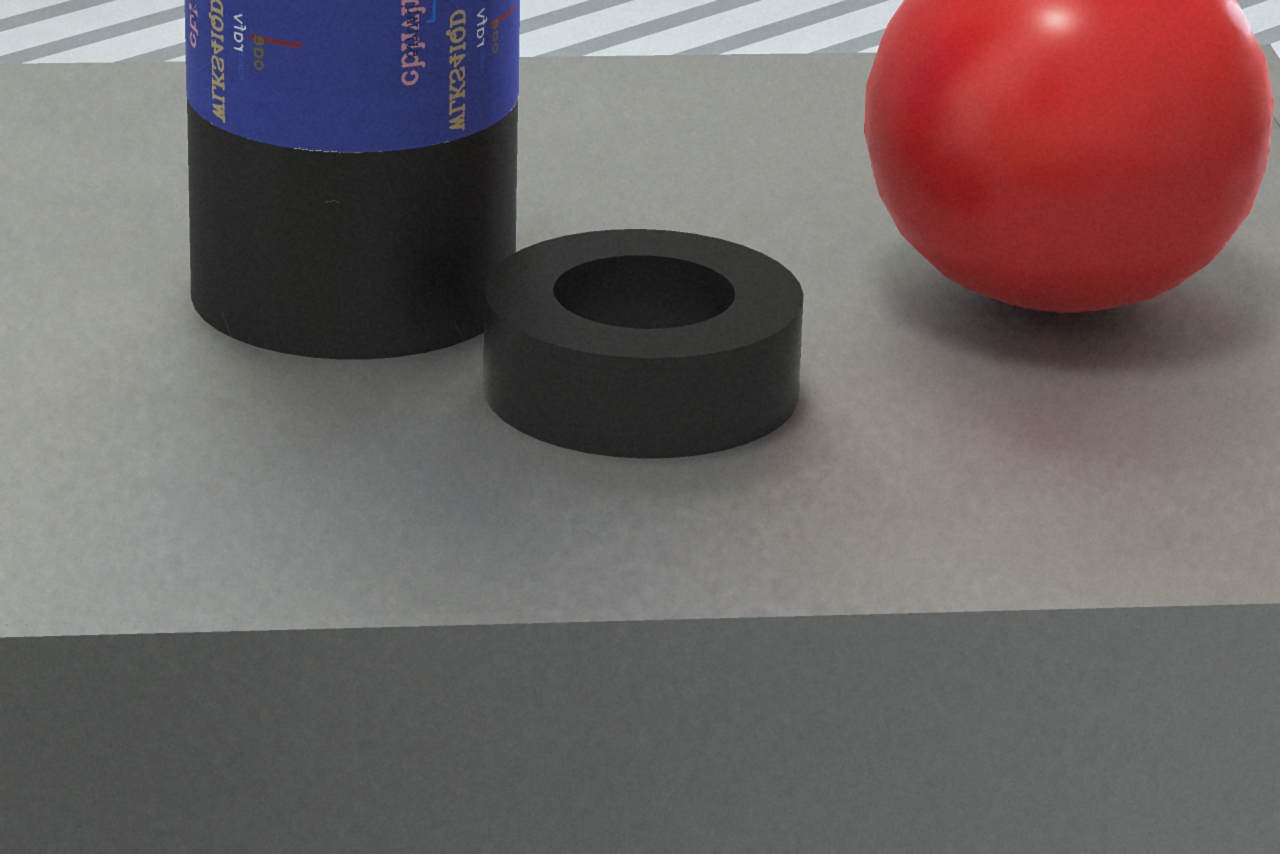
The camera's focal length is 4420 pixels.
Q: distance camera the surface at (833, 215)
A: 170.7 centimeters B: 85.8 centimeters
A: B
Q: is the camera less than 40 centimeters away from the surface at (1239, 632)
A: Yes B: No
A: B
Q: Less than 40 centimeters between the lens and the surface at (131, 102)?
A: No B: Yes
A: A
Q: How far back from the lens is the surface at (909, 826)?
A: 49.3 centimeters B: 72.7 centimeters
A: B
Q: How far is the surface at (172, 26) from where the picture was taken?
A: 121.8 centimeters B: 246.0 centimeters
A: B
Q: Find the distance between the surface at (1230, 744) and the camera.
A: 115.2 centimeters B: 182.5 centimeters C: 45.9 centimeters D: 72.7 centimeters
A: D
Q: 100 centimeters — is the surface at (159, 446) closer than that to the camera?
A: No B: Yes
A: B
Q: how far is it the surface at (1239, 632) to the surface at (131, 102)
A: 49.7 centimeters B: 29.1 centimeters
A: B
